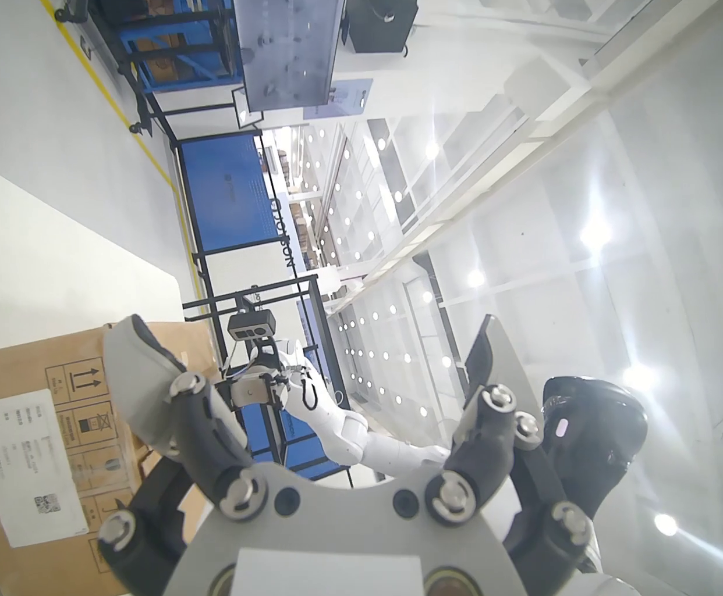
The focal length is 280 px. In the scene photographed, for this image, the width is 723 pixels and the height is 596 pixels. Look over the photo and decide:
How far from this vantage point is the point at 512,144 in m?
3.777

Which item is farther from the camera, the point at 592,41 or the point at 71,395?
the point at 592,41

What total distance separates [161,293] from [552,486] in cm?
87.2

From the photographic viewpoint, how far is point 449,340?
5250 millimetres

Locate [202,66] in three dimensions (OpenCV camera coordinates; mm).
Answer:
(-1394, -2050, 2314)

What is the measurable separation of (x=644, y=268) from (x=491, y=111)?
2.854 m

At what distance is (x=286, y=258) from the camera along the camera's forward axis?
329.7 cm

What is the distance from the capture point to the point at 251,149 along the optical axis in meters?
3.366

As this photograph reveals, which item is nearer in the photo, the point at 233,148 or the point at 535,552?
the point at 535,552

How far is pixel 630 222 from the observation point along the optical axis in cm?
330.7

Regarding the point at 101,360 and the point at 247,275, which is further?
the point at 247,275

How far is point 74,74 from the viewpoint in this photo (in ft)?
4.680

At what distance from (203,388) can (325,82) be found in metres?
3.218

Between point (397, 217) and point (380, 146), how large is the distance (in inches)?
50.75

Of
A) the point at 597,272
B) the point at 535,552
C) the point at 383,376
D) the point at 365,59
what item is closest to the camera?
the point at 535,552

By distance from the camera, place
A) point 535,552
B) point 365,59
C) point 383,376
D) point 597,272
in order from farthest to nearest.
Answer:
point 383,376 > point 597,272 > point 365,59 > point 535,552

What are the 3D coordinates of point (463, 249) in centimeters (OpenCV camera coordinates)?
(179.5, -85.9, 499.8)

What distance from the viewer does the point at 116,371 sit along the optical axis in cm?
7.4

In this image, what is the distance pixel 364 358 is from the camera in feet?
21.740

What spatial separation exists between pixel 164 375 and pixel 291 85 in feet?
10.341

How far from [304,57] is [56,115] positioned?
6.013ft

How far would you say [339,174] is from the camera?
5.779 m

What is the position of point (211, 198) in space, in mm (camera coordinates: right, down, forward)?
(-1766, -1172, 3178)
